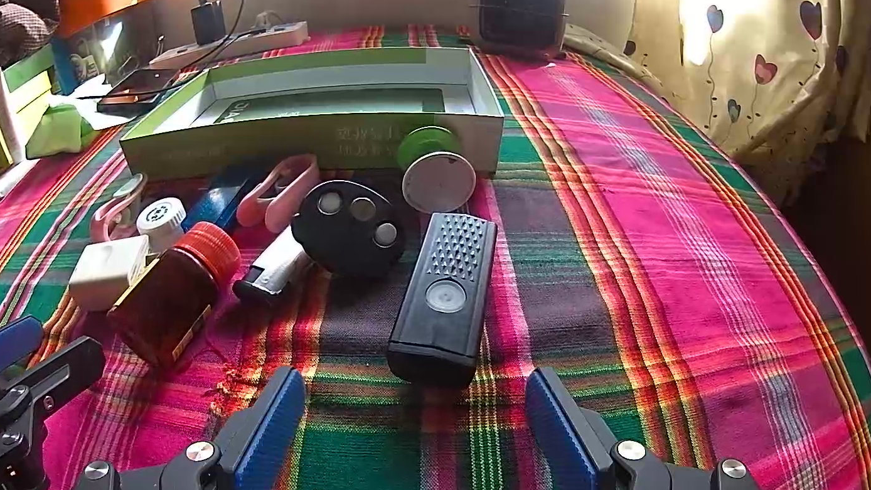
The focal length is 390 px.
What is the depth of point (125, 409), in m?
0.11
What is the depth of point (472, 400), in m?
0.12
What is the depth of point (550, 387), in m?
0.10
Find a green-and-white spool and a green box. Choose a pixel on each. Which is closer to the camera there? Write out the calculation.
Green-and-white spool: at (440, 177), depth ≈ 17.0 cm
Green box: at (401, 93), depth ≈ 29.2 cm
Comparison: 17.0 < 29.2
Answer: green-and-white spool
